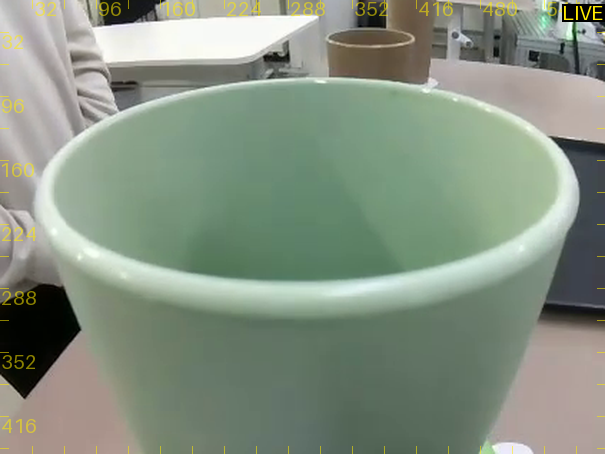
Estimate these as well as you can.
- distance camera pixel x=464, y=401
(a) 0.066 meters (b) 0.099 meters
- a
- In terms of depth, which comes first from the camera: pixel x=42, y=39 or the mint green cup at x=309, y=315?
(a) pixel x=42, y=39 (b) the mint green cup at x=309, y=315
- b
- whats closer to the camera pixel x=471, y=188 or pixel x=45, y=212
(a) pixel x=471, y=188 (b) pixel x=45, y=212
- b
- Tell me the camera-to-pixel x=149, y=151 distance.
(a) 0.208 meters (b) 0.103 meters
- b
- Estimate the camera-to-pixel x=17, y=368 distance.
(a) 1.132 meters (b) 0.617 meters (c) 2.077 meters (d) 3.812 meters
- b
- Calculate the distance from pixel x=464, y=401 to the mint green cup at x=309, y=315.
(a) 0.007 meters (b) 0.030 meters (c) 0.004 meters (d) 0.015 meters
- b
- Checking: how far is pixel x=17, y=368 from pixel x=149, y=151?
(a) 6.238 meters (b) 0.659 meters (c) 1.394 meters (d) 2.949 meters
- b
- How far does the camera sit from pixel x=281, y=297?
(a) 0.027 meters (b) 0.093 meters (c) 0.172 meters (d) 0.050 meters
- d
